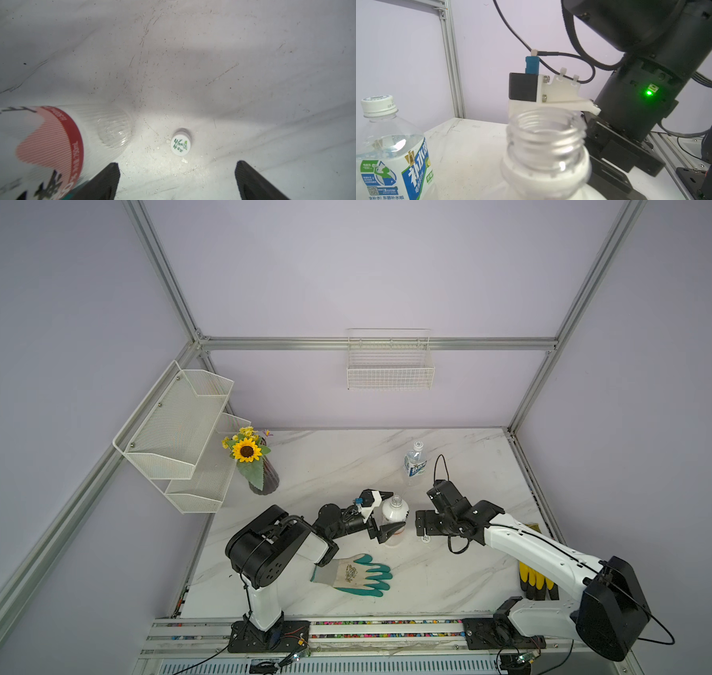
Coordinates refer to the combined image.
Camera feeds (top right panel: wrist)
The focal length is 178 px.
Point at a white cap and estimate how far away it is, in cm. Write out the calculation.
Position in the image: (378, 102)
Endpoints: (377, 95), (381, 116)
Size in the image = √((381 - 377)² + (116 - 95)²) = 21 px
Physical size ≈ 2.3 cm
Depth = focal length · physical size / size in the image = 178 · 2.3 / 21 = 19.5 cm
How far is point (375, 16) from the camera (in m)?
0.448
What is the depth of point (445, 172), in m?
0.407
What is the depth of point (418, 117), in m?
0.600
